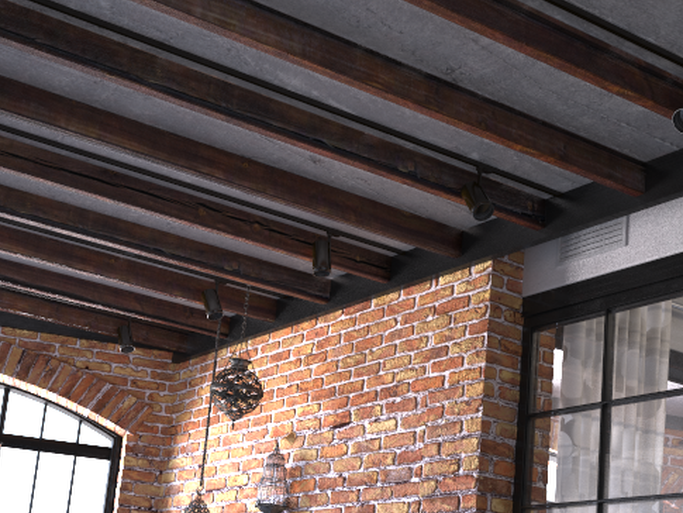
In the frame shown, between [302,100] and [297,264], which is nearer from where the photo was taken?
[302,100]

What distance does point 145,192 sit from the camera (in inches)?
202

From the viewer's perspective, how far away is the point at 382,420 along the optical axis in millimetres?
5577

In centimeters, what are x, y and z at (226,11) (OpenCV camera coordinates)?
(-33, -69, 364)

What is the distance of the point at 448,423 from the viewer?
16.9 ft

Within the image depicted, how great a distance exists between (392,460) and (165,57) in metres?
2.18

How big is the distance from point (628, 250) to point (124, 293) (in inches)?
116

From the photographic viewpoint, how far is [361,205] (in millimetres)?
5069

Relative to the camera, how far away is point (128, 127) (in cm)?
455

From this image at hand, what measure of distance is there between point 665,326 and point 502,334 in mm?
786

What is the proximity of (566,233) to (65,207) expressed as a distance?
7.11ft

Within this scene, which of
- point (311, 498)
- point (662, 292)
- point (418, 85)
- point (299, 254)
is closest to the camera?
point (418, 85)

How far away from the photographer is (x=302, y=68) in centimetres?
408

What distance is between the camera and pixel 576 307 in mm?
4970

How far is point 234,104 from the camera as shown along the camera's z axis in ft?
13.8

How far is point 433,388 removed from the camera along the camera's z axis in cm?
532

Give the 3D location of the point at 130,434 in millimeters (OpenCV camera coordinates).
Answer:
(-1256, 1058, 7366)

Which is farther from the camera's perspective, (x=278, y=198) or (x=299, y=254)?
(x=299, y=254)

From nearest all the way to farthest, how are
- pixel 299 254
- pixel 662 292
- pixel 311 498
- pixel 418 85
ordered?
pixel 418 85, pixel 662 292, pixel 299 254, pixel 311 498

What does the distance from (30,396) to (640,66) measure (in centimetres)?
488

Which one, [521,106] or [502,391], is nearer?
[521,106]

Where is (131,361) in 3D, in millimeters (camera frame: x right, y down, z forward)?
(-1265, 633, 7509)

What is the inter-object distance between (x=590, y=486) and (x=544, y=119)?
1409 mm
